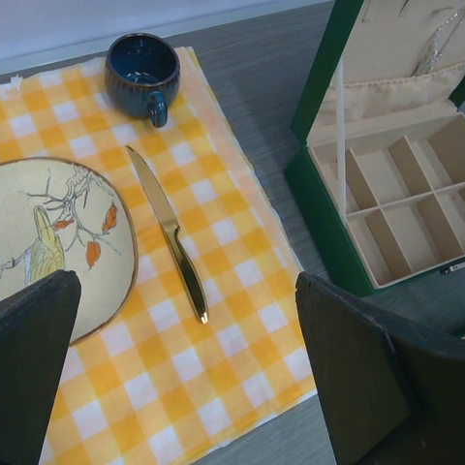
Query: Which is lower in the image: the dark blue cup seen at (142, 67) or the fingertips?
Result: In the image, the fingertips appear lower than the dark blue cup seen at (142, 67).
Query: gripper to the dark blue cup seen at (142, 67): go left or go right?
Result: Left, I think.
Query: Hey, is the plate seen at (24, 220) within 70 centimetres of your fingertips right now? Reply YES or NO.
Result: YES
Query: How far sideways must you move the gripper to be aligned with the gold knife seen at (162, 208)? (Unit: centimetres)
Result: About 3.0 centimetres to the left, I think.
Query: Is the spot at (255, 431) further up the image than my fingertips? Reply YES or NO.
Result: NO.
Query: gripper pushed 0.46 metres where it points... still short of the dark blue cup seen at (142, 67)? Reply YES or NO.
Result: NO
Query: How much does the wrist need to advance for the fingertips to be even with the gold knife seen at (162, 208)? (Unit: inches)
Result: Around 8.1 inches to go.
